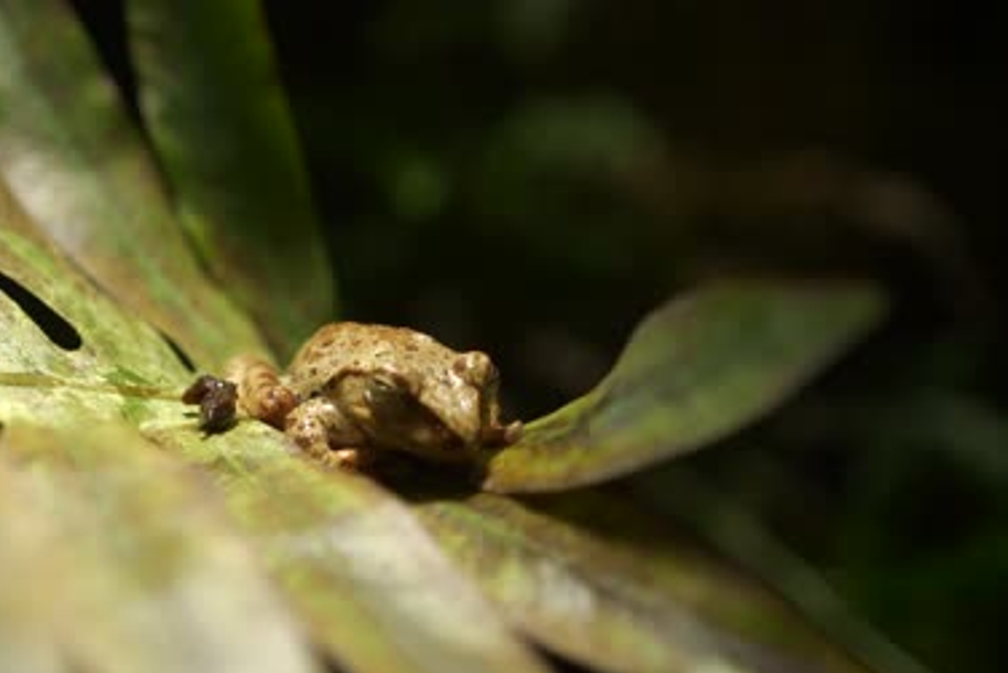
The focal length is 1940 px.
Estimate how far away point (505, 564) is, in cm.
14.6
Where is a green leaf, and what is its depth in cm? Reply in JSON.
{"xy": [690, 379], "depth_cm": 15.4}
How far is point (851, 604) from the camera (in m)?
0.254
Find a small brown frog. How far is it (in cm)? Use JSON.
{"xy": [379, 395], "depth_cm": 18.8}
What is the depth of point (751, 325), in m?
0.158
